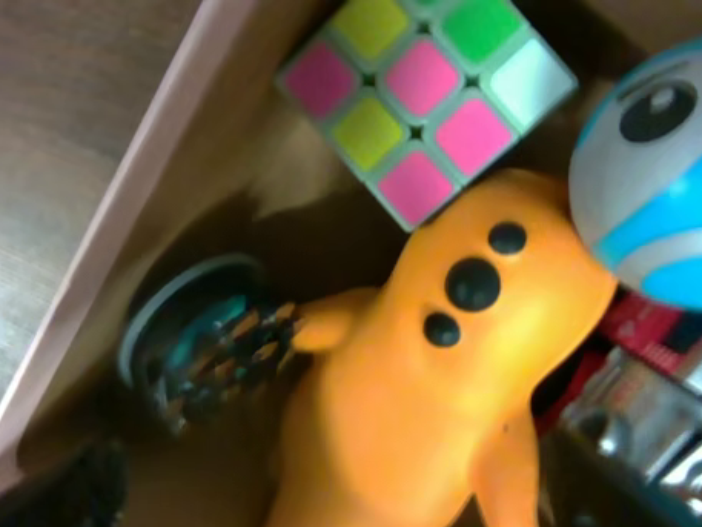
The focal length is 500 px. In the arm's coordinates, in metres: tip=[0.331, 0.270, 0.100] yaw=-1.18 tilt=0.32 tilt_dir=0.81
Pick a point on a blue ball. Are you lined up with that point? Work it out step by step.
Blue ball: at (696, 155)
Spot straight below the gripper: (347, 361)
Error right in the image ≈ 0.070 m
Error up in the image ≈ 0.057 m
Image right, in the arm's axes = (cos(yaw), sin(yaw)) = (cos(-1.18), sin(-1.18)) = (0.381, -0.925)
Image up, in the arm's axes = (-sin(yaw), cos(yaw)) = (0.925, 0.381)
Move = error right × image right + error up × image up = 0.070 × (0.381, -0.925) + 0.057 × (0.925, 0.381) = (0.079, -0.043) m
Target = tip + move = (0.331, 0.270) + (0.079, -0.043) = (0.410, 0.227) m
Length of the move = √(0.079² + (-0.043)²) = 0.090 m
Lined up (within 0.02 m)? 0.090 ≥ 0.02, so no
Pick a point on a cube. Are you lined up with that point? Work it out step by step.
Cube: at (426, 79)
Spot straight below the gripper: (347, 361)
Error right in the image ≈ 0.021 m
Error up in the image ≈ 0.080 m
Image right, in the arm's axes = (cos(yaw), sin(yaw)) = (cos(-1.18), sin(-1.18)) = (0.381, -0.925)
Image up, in the arm's axes = (-sin(yaw), cos(yaw)) = (0.925, 0.381)
Move = error right × image right + error up × image up = 0.021 × (0.381, -0.925) + 0.080 × (0.925, 0.381) = (0.082, 0.011) m
Target = tip + move = (0.331, 0.270) + (0.082, 0.011) = (0.413, 0.281) m
Length of the move = √(0.082² + 0.011²) = 0.083 m
Lined up (within 0.02 m)? 0.083 ≥ 0.02, so no
